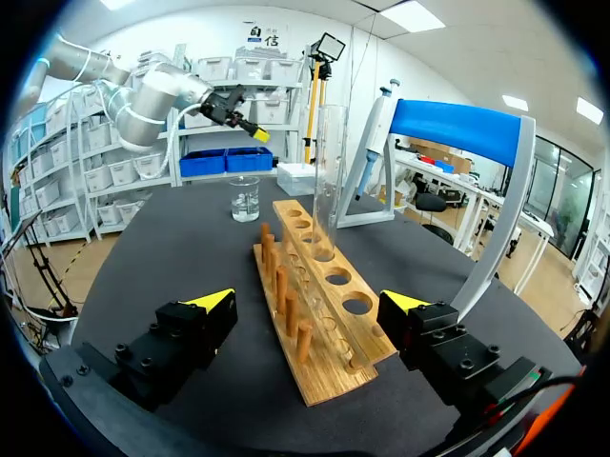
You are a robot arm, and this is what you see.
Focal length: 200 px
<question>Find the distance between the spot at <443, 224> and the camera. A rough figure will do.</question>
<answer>2.0 m.</answer>
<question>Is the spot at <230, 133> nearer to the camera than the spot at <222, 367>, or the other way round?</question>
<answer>The spot at <222, 367>.</answer>
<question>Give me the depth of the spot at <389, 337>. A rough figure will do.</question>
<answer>0.1 m.</answer>
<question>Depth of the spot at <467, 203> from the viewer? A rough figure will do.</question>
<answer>3.1 m.</answer>
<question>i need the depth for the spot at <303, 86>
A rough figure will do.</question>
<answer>1.5 m.</answer>
